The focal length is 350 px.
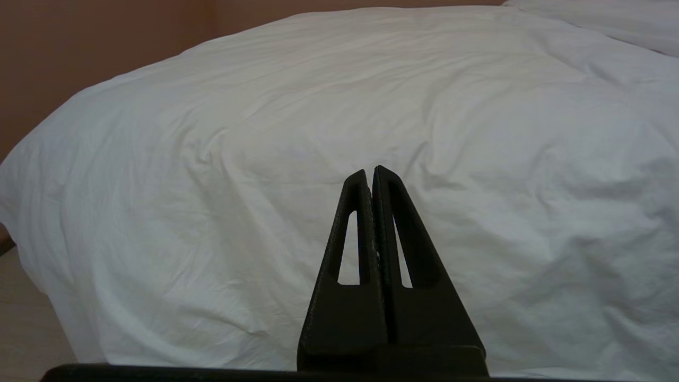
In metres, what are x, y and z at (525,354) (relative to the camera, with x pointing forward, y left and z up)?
(0.450, -0.241, -0.209)

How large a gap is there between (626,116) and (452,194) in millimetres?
265

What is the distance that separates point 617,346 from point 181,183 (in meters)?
0.628

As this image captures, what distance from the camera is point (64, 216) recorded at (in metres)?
0.515

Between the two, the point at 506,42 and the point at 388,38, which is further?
the point at 388,38

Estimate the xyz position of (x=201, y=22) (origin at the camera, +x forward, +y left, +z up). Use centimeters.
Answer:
(242.7, 100.1, 122.7)

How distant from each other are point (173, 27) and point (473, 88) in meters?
2.197

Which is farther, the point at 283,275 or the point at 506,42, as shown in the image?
the point at 506,42

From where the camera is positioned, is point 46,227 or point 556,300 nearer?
point 556,300

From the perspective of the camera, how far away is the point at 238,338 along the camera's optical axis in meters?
0.483

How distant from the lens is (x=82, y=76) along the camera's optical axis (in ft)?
4.844

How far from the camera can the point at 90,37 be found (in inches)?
59.39

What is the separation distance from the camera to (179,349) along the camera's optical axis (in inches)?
18.55

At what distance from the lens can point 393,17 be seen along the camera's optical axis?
1409 millimetres

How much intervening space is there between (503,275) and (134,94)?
65.0cm

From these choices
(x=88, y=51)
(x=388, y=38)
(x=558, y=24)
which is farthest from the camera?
(x=88, y=51)

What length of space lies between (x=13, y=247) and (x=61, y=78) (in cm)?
68.0

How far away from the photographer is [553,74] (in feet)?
2.069

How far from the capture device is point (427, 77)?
0.617 meters

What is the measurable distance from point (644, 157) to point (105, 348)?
72.0 centimetres

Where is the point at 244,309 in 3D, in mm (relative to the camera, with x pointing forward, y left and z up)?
(479, 137, -159)

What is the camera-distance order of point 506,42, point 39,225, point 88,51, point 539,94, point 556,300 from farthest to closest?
point 88,51 > point 506,42 > point 39,225 > point 539,94 > point 556,300

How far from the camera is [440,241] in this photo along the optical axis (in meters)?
0.443
